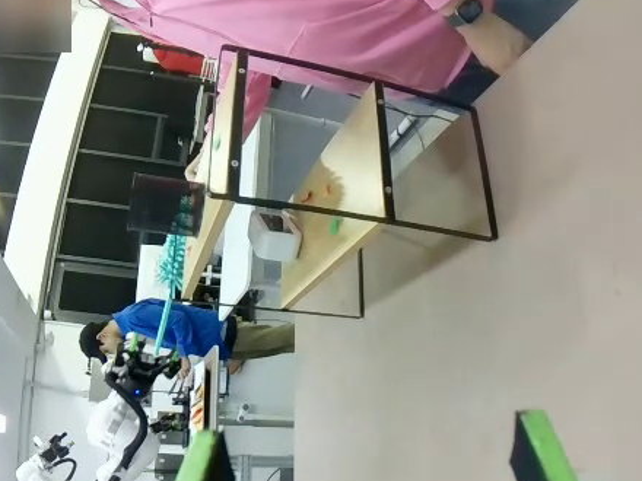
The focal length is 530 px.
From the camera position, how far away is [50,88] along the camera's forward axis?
5.612 metres

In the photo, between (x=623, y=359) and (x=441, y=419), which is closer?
(x=623, y=359)

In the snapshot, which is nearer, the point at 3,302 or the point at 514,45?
the point at 514,45

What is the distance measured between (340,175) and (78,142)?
5.745 m

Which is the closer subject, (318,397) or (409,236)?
(409,236)

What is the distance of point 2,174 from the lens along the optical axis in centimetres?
522.0

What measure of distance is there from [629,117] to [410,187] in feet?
1.414

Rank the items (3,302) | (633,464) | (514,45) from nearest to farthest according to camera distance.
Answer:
1. (633,464)
2. (514,45)
3. (3,302)

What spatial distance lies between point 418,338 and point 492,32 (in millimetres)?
454

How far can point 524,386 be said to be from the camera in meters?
0.546

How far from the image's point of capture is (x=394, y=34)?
0.737m

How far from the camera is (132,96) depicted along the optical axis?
5.974 meters

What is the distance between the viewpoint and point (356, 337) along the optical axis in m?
0.973

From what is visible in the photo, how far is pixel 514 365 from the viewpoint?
1.866 feet

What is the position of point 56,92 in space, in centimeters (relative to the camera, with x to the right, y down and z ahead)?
(-309.7, -180.9, 561.5)

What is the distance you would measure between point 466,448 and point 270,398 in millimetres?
2403

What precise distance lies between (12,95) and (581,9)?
6508 millimetres

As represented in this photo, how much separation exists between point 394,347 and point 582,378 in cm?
38.9

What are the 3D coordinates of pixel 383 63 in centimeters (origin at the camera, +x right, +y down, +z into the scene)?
(9.5, -27.1, 78.1)

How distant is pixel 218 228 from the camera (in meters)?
0.619

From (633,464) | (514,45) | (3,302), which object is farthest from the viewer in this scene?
(3,302)

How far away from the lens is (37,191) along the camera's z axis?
5.284 m

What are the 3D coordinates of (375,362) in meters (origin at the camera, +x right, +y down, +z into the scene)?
(0.094, 0.206, 0.884)
